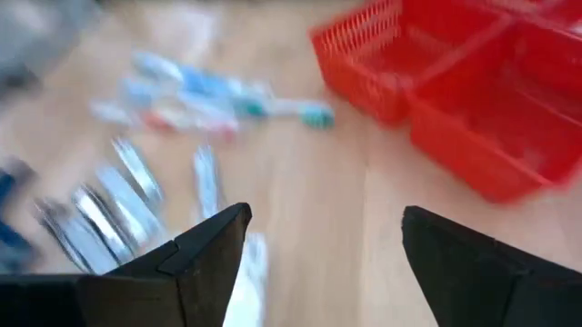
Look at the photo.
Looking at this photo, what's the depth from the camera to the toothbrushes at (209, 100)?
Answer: 29.5 centimetres
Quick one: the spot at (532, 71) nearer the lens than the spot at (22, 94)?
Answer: yes
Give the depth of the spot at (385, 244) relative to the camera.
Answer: 20.8 centimetres
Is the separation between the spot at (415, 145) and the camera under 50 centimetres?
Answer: yes
